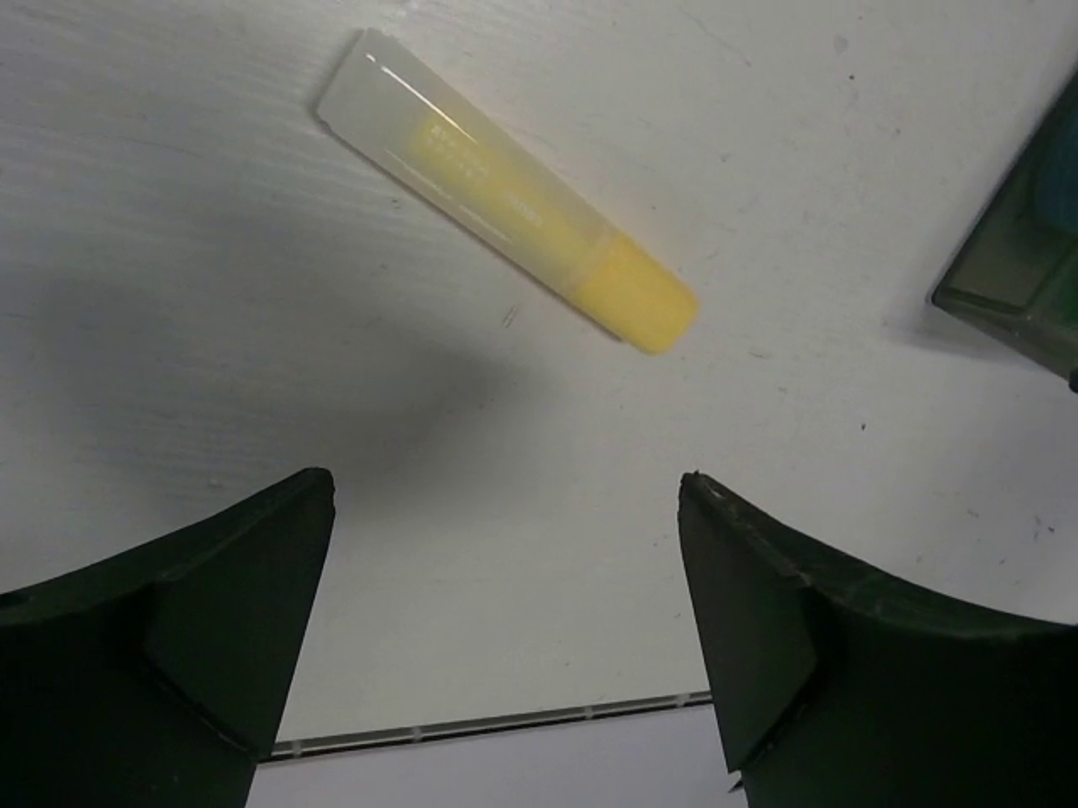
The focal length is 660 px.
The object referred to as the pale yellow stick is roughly 116 mm long.
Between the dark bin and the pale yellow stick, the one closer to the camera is the pale yellow stick.
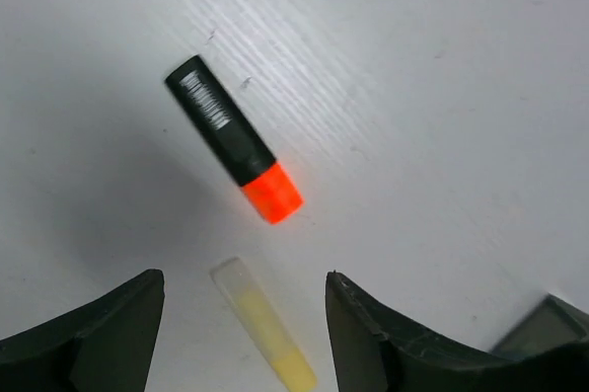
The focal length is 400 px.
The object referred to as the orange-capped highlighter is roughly 106 mm long.
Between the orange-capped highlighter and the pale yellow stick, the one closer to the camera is the orange-capped highlighter.
